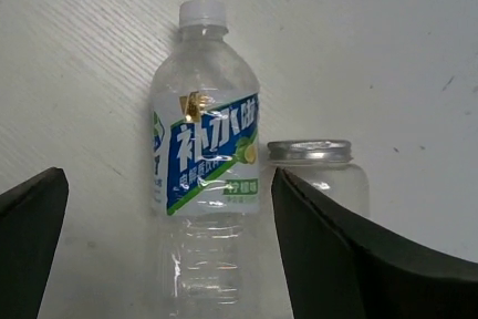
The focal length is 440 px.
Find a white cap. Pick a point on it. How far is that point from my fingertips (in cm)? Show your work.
Where the fingertips would meet: at (168, 179), depth ≈ 14.9 cm
White cap: at (200, 12), depth ≈ 26.5 cm
Forward = object depth - fingertip depth = 26.5 - 14.9 = 11.6 cm
Right of the fingertips ≈ 1.5 cm
Down from the fingertips ≈ -8.9 cm
Distance = √(forward² + right² + down²) = √(11.6² + 1.5² + (-8.9)²) = 14.7 cm
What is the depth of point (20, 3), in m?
0.295
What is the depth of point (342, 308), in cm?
8.6
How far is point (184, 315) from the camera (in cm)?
26.5
